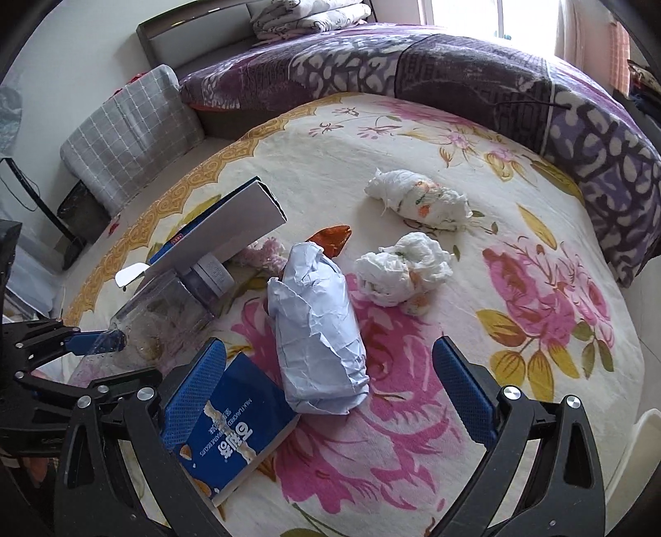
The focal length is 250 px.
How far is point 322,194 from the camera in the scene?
0.235m

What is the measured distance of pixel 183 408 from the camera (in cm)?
6.8

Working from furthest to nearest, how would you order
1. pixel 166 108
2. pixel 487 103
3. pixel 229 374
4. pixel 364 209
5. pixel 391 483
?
pixel 166 108 > pixel 487 103 > pixel 364 209 > pixel 229 374 > pixel 391 483

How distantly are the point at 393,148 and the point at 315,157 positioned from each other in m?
0.087

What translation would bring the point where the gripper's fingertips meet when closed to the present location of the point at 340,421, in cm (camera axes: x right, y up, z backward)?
(0.5, -5.2, -0.1)

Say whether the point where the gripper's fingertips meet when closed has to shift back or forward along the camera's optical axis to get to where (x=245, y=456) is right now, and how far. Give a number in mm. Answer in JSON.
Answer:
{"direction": "back", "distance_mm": 19}

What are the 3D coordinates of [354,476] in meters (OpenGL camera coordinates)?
(0.014, -0.117, -0.110)

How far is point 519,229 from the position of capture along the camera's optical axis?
0.168 metres

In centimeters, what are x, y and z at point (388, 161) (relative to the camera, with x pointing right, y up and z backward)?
(5.8, 10.8, -23.3)

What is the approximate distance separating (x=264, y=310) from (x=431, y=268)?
0.119 m

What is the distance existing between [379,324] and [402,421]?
0.064 metres

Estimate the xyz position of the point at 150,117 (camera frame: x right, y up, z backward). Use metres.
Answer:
(-0.859, 0.728, -0.819)

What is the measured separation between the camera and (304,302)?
11.9 centimetres

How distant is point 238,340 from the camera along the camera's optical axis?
172 millimetres

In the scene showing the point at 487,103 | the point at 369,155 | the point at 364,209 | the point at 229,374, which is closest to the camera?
the point at 229,374

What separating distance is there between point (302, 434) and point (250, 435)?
0.103ft

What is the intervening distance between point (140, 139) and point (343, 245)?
1.277 m

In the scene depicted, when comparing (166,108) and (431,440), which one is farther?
(166,108)

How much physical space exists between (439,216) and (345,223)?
0.077m

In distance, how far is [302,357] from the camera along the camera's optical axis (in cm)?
11.5

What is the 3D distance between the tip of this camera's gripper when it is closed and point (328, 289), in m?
0.027

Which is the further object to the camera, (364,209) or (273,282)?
(364,209)

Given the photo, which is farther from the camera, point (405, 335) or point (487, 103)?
point (487, 103)

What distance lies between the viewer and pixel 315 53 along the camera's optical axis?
0.415 meters

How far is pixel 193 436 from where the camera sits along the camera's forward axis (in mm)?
119

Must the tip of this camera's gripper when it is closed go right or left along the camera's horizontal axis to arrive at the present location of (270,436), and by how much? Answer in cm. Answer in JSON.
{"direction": "left", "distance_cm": 3.4}

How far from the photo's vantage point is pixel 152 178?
99.7 centimetres
